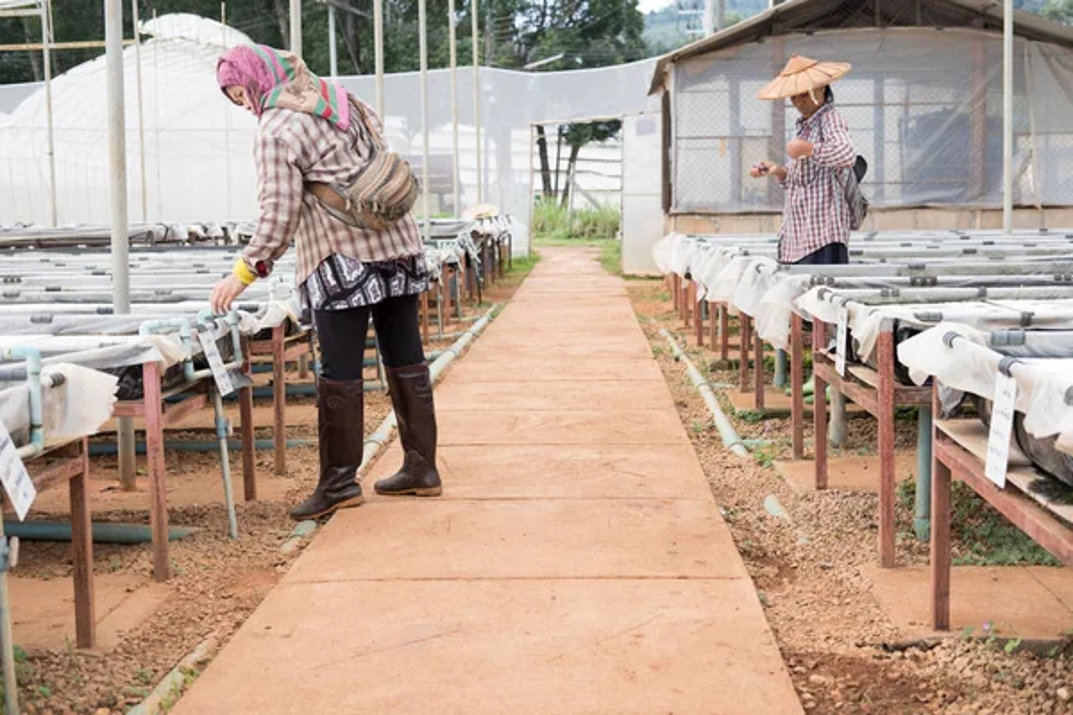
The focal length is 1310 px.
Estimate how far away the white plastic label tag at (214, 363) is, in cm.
415.6
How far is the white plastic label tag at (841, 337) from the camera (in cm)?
416.4
